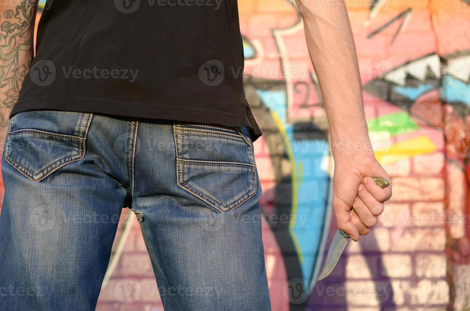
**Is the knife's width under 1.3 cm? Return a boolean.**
false

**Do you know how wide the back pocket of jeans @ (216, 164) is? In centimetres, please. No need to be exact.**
I'd say 16 cm.

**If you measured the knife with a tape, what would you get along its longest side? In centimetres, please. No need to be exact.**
Somewhere around 21 cm.

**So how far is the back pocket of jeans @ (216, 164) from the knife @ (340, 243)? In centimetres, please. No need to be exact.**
Best guess: 27 cm.

